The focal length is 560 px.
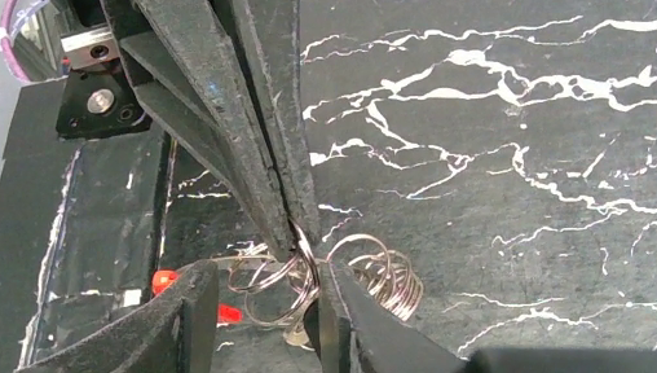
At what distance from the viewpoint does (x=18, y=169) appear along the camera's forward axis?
1.219ft

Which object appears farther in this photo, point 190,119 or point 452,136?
point 452,136

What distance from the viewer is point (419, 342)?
8.8 centimetres

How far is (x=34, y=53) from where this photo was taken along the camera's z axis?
0.426 meters

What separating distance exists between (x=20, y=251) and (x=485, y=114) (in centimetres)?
29.3

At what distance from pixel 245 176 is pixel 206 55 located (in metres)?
0.031

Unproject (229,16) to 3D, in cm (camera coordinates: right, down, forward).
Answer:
(-2.5, -4.2, 13.8)

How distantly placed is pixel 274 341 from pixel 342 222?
0.073m

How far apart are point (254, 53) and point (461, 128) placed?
0.205 metres

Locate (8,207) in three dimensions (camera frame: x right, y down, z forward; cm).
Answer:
(-21.2, 1.4, 35.7)

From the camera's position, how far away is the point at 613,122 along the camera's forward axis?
0.997 feet

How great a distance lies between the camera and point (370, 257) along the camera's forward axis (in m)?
0.292

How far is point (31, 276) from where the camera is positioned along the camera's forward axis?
0.327 metres

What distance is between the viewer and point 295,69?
0.141m

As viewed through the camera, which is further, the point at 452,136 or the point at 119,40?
the point at 452,136

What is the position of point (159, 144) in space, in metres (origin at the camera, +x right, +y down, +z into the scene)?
(-0.111, -0.027, 0.361)

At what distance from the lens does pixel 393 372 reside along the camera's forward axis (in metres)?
0.071

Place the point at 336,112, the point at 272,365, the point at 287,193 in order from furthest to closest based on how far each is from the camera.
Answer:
the point at 336,112
the point at 272,365
the point at 287,193

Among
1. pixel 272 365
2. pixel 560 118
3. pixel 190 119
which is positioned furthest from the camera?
pixel 560 118

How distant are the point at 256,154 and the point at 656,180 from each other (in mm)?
230

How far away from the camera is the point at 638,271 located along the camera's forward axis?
26.6cm

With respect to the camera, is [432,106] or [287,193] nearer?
[287,193]

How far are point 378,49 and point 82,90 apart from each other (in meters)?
0.209
